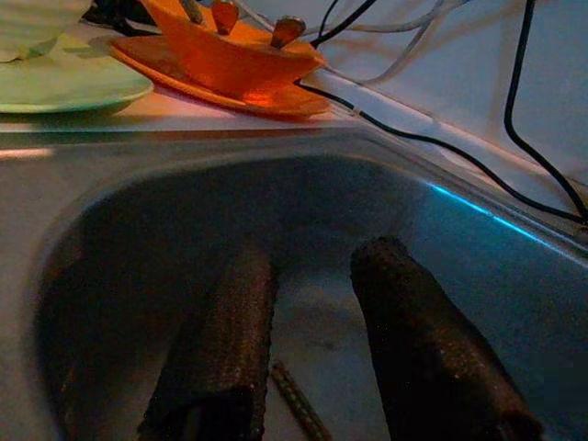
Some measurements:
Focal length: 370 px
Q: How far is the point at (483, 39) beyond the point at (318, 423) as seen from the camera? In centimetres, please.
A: 9 cm
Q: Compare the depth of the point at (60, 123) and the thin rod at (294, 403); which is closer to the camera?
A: the point at (60, 123)
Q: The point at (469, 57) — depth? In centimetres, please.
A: 40 cm
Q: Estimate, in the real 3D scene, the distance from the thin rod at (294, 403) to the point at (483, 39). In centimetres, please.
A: 41 cm
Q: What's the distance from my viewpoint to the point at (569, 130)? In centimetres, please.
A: 36 cm
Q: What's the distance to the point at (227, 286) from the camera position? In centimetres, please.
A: 7 cm
